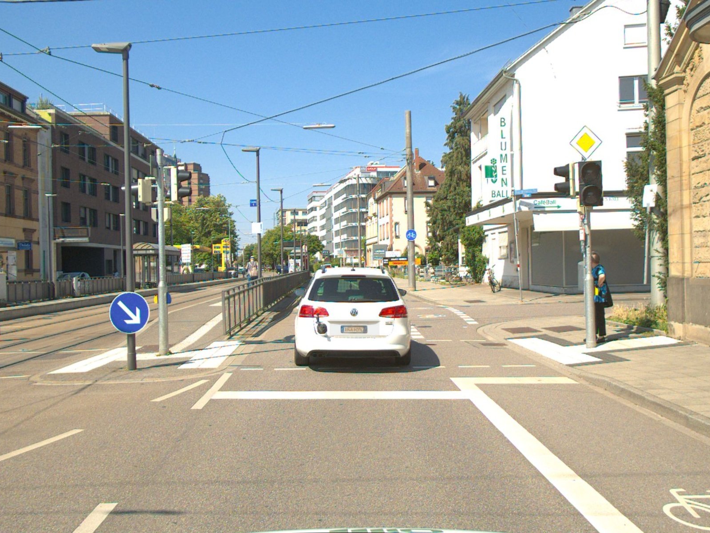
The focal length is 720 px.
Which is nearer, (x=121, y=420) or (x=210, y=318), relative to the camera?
(x=121, y=420)

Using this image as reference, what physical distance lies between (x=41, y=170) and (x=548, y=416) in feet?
190

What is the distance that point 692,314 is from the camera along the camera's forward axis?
12.2m

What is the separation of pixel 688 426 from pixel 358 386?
387 cm

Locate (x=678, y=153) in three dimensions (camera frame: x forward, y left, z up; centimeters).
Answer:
(1263, -569, 189)

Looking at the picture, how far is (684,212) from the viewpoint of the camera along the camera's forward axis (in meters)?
12.5

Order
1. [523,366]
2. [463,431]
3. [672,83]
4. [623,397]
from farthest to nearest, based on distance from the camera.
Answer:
[672,83] → [523,366] → [623,397] → [463,431]

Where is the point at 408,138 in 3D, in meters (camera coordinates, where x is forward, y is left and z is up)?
(38.33, -2.85, 6.51)

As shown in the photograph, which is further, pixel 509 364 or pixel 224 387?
pixel 509 364

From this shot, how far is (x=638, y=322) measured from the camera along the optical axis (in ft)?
46.8

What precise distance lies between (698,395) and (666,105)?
6870 mm

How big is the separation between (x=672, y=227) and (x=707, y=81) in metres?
2.49

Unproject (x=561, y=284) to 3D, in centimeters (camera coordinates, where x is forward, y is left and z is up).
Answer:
(2808, -805, -67)

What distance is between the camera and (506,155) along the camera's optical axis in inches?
1380

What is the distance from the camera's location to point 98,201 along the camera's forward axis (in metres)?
71.2

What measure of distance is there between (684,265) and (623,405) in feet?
19.0

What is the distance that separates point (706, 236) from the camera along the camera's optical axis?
11803 mm

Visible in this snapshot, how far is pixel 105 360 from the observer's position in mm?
11944

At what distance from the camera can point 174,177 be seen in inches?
521

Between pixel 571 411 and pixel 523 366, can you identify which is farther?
pixel 523 366

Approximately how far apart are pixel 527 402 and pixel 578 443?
1.82m

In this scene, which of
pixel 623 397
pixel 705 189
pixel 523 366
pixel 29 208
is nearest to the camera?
pixel 623 397

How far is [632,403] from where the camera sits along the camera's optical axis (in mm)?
7932
